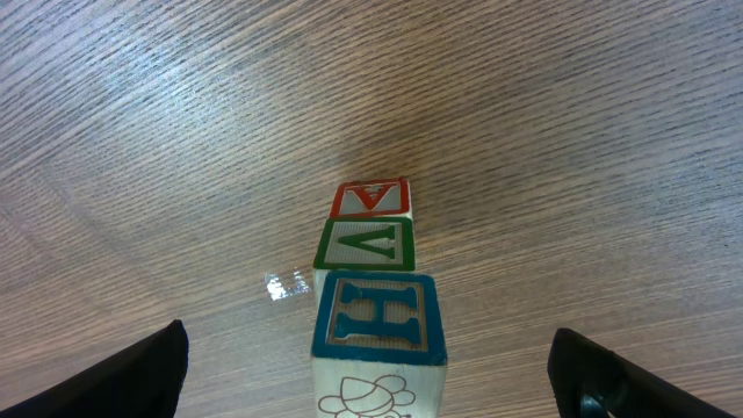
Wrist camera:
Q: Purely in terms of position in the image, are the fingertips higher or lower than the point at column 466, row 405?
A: Higher.
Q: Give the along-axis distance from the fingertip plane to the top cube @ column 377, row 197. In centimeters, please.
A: Roughly 5.9 cm.
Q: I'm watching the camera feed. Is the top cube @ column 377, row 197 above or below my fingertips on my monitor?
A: Above.
